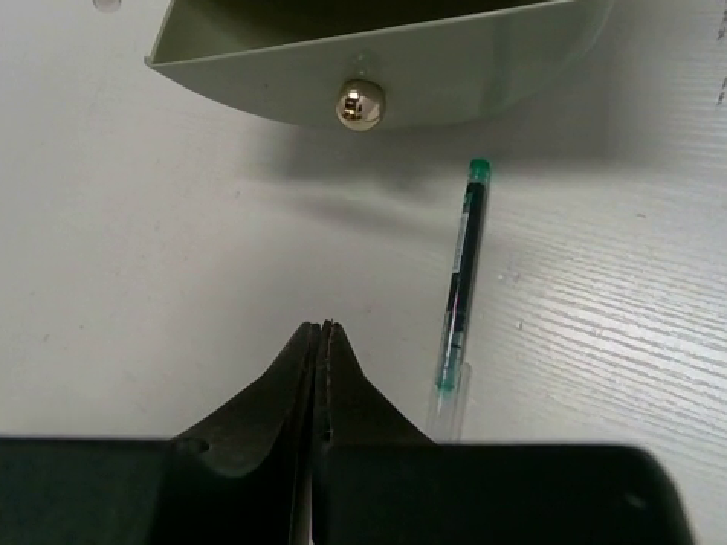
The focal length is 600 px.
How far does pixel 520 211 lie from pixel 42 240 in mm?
383

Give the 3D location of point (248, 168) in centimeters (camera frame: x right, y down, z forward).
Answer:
(-7.3, -6.6, 37.8)

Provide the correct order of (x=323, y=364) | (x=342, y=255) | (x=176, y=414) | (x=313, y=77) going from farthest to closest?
1. (x=176, y=414)
2. (x=342, y=255)
3. (x=313, y=77)
4. (x=323, y=364)

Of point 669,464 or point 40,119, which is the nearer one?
point 669,464

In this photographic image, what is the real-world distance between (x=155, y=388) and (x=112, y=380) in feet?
0.135

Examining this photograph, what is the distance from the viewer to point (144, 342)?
14.83 inches

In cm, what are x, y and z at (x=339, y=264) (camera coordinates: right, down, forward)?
(-1.3, -0.4, 32.0)

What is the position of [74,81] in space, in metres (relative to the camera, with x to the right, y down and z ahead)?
(-0.260, -0.171, 0.526)

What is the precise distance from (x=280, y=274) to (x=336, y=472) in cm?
30.9

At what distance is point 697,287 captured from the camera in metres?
0.233

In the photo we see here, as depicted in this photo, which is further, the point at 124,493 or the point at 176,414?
the point at 176,414

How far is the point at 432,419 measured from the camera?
0.268 m

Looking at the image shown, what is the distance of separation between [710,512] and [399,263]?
0.164 meters

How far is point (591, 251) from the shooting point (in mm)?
257

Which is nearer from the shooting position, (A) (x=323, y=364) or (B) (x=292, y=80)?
(A) (x=323, y=364)

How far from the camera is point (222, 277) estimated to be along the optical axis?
0.360 metres

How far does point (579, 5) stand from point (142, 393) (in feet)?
1.023

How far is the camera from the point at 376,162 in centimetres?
32.8

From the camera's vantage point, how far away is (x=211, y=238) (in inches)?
14.75

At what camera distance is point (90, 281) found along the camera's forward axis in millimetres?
424

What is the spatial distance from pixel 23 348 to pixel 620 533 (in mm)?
492

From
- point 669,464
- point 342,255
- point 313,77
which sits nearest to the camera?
point 669,464

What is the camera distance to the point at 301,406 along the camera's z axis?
92 millimetres
